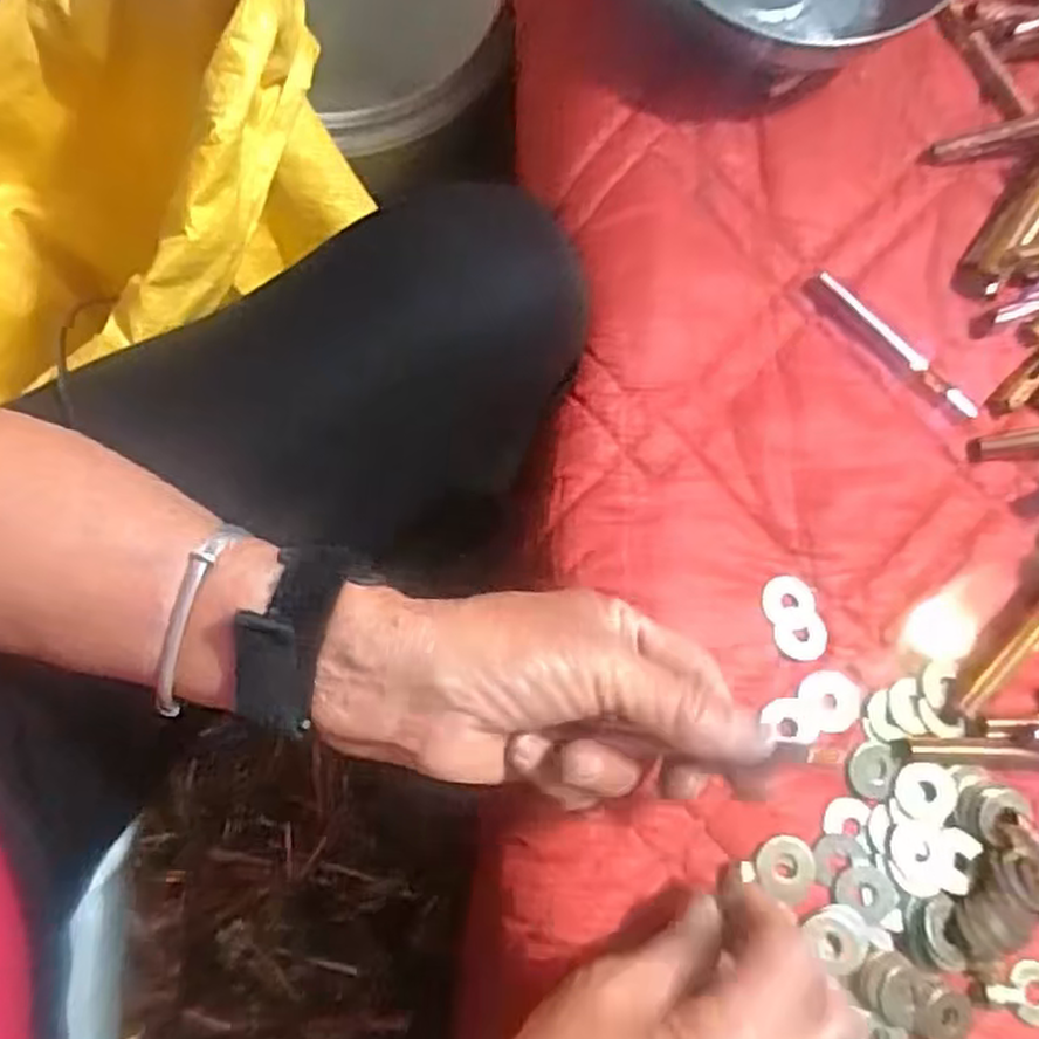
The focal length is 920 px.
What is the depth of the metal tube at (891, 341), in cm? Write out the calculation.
Edges: (810, 278), (974, 420)
True span: about 9.5 cm
Span in pixels = sqrt((974 - 810)^2 + (420 - 278)^2) = 217 px
Depth = focal length * true span / span in pixels = 920 * 9.5 / 217 = 40.3 cm
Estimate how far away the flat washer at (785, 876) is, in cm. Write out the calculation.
Edges: (790, 835), (790, 906)
True span: about 2.7 cm
Span in pixels = 906 - 835 = 71 px
Depth = focal length * true span / span in pixels = 920 * 2.7 / 71 = 35.0 cm
